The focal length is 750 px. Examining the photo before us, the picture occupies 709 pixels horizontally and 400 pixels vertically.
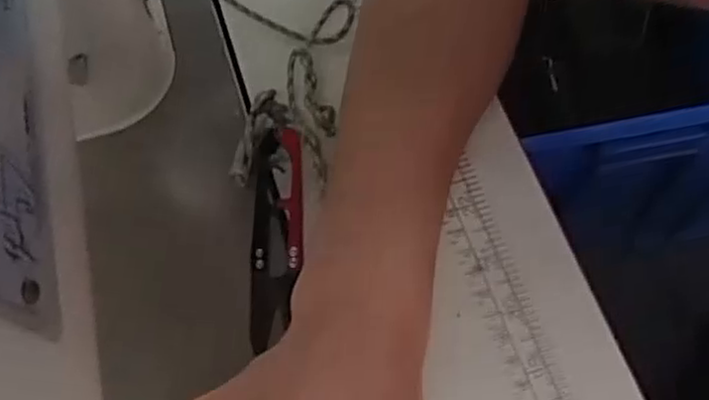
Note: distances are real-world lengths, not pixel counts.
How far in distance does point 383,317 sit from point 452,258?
0.070m

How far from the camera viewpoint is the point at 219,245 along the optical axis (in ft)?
1.533

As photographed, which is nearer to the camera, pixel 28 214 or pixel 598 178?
pixel 28 214

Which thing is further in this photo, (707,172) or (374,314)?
(707,172)

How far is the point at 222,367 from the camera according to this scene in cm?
49.0

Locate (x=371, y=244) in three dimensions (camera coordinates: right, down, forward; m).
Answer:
(0.006, 0.017, 0.289)

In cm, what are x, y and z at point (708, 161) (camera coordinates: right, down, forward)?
(38.7, -4.2, 82.4)

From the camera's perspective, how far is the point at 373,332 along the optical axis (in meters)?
0.266

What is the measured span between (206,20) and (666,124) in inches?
21.06

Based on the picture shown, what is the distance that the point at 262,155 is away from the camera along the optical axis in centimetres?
34.9

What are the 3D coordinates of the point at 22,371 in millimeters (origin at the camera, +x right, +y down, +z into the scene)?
(-52, 27, 116)

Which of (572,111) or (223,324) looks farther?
(572,111)

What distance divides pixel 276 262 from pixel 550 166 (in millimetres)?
512

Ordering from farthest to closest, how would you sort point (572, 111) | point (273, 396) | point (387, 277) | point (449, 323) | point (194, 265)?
1. point (572, 111)
2. point (194, 265)
3. point (449, 323)
4. point (387, 277)
5. point (273, 396)

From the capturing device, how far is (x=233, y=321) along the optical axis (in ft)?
1.604

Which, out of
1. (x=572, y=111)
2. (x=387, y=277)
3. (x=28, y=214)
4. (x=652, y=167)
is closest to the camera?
(x=28, y=214)

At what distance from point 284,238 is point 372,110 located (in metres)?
0.069

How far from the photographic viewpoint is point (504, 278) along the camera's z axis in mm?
325

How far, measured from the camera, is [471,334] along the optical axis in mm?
314

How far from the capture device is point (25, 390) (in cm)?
11.4

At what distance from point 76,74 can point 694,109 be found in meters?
0.649

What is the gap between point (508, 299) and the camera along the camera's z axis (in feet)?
1.051

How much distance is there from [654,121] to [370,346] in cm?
60.3
